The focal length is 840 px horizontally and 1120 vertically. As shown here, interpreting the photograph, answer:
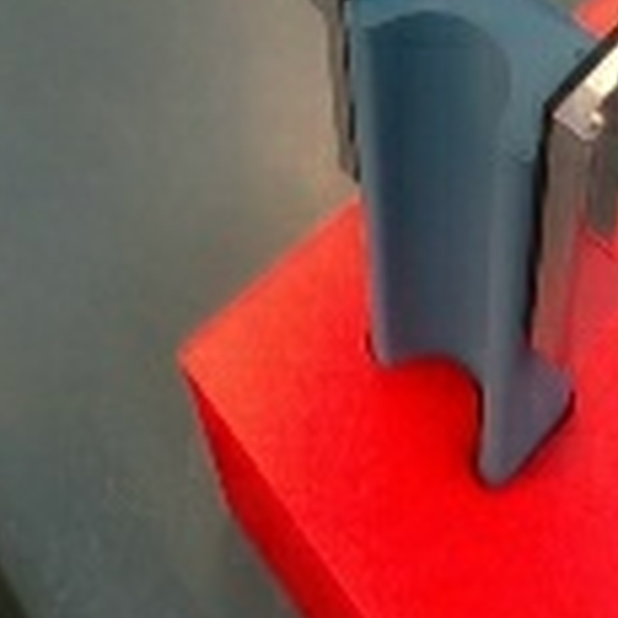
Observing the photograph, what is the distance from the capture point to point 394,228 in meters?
0.153

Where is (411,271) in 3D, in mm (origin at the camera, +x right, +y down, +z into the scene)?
(20, -5, 160)

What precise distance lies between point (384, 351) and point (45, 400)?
120 mm

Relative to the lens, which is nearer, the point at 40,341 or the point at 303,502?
the point at 303,502

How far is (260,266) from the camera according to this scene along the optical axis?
0.264 meters

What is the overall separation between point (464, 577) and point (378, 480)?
0.023 m

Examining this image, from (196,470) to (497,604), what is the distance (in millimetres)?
106

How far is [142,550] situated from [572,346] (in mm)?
131

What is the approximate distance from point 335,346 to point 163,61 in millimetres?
173

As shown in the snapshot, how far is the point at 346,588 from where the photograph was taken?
15.0 centimetres

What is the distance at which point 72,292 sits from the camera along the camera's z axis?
0.269 m

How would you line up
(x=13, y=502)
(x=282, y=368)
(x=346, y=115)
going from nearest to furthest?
(x=346, y=115) < (x=282, y=368) < (x=13, y=502)

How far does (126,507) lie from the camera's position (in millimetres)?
226

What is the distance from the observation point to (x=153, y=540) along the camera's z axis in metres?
0.220

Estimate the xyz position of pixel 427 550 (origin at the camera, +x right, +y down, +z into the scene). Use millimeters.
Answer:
(22, 33, 150)

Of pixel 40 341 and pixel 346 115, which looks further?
pixel 40 341

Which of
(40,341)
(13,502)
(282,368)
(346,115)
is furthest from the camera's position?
(40,341)

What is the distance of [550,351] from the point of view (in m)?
0.127

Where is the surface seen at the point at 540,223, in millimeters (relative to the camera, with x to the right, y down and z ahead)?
(33, -9, 118)

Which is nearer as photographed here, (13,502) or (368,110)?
(368,110)

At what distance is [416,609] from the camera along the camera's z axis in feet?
0.476

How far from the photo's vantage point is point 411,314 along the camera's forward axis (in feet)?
0.544

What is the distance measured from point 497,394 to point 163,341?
0.135 metres
